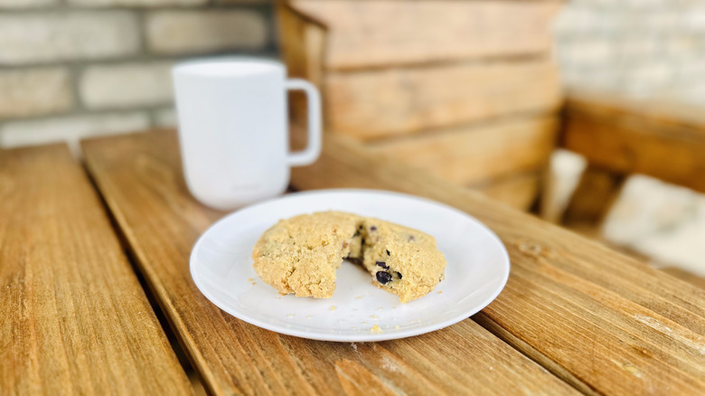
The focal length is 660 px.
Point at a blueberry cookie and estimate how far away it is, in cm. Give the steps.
Pixel: (353, 240)
Edges: (252, 251), (444, 260)
Span in pixels = √((444 - 252)² + (260 - 251)²) = 192 px
Actual span ≈ 10.7 cm
Distance = focal length × actual span / span in pixels = 660 × 10.7 / 192 = 36.8 cm
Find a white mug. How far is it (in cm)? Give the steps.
Pixel: (239, 129)
Edges: (230, 59), (249, 202)
Span in pixels = √((249 - 230)² + (202 - 59)²) = 144 px
Actual span ≈ 10.1 cm
Distance = focal length × actual span / span in pixels = 660 × 10.1 / 144 = 46.3 cm
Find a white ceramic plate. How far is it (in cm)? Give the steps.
Pixel: (353, 282)
Edges: (191, 271), (508, 268)
Span in pixels = √((508 - 191)² + (271 - 268)²) = 317 px
Actual span ≈ 17.3 cm
Distance = focal length × actual span / span in pixels = 660 × 17.3 / 317 = 36.0 cm
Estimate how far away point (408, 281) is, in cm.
34.7
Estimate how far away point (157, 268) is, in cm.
39.2
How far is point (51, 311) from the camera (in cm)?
34.8
